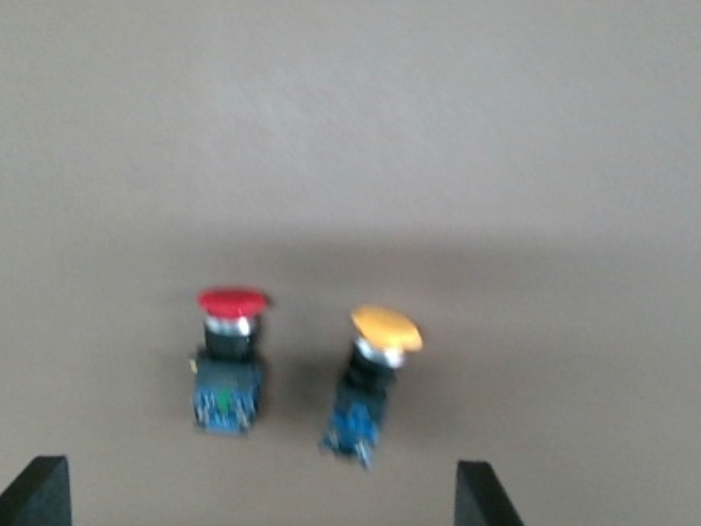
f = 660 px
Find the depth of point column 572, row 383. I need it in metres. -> 0.392
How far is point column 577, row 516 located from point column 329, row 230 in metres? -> 0.225
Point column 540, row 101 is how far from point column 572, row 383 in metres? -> 0.163
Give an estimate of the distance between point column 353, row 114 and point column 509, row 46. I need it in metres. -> 0.094
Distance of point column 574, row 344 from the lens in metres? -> 0.389
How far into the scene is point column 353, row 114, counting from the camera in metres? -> 0.374
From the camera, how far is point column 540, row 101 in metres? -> 0.370
